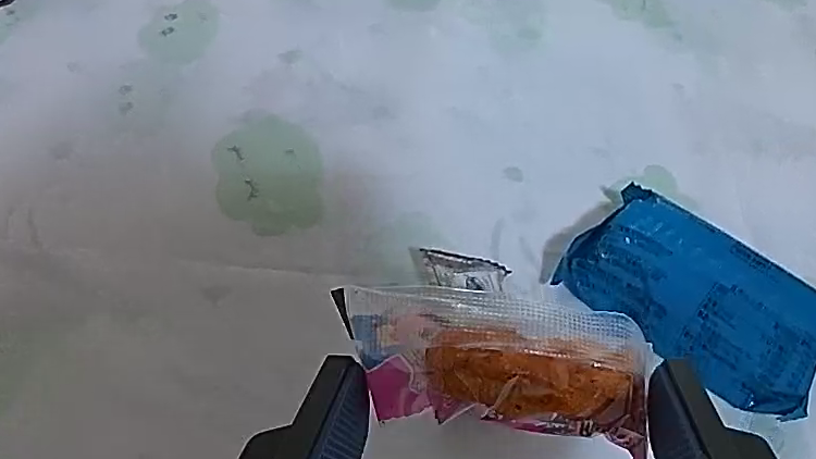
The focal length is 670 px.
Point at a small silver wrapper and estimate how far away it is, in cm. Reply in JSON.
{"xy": [460, 268], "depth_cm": 23.0}
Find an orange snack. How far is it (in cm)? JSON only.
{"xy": [502, 371], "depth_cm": 11.8}
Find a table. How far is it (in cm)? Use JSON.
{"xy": [404, 72], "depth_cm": 30.4}
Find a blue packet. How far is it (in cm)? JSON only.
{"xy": [703, 306], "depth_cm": 20.5}
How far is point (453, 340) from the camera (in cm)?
12.1
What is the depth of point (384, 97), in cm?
29.0
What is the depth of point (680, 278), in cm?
21.0
